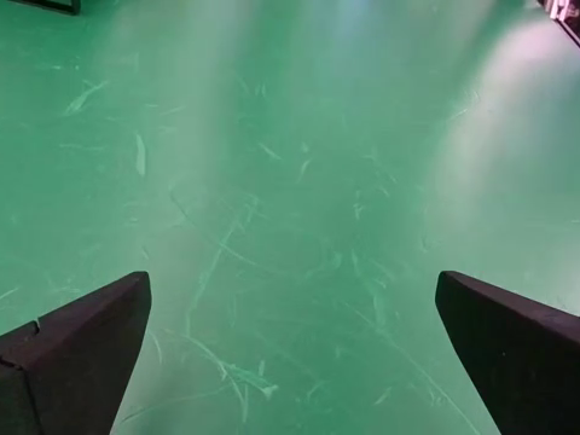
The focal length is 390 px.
Estimate how far from the lens the spot at pixel (0, 257) is. No need to be exact. Answer in a sentence.
=> It's roughly 16 centimeters from the lens.
Report the depth value at the spot at pixel (380, 413). No need to be exact. Tell me briefly.
=> Estimated at 16 centimeters.
How far is the spot at pixel (388, 241) from where the picture was taken? No need to be exact. Answer in a sentence.
=> The camera is 22 centimeters from the spot at pixel (388, 241).
